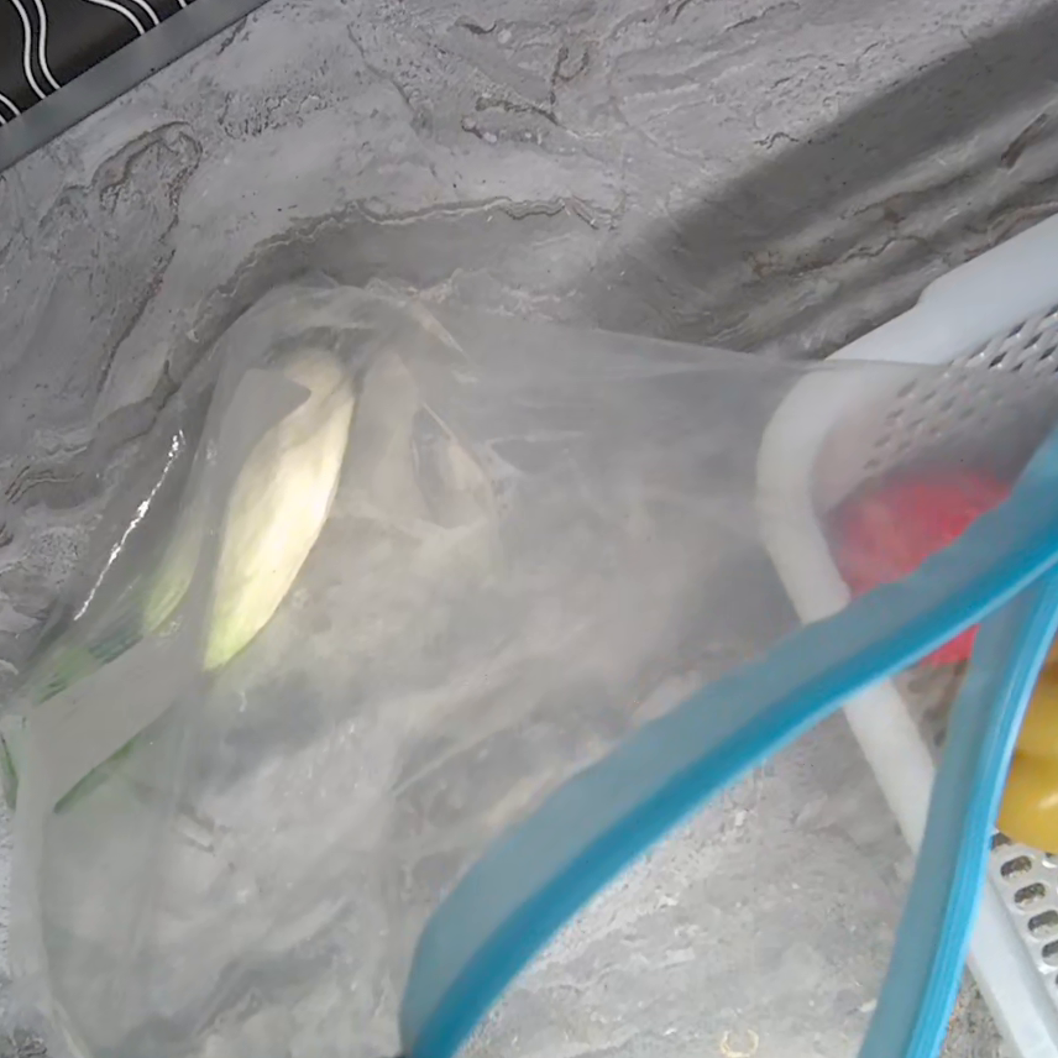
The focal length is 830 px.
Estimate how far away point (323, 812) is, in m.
0.35
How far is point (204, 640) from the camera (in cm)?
35.9
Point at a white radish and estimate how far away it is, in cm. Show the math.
Position in the image: (283, 514)
Edges: (229, 497), (320, 530)
Size in pixels = sqrt((320 - 229)^2 + (530 - 497)^2) = 97 px
Physical size: about 3.9 cm
Distance = focal length * physical size / size in pixels = 830 * 3.9 / 97 = 33.4 cm
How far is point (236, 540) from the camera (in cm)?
33.0
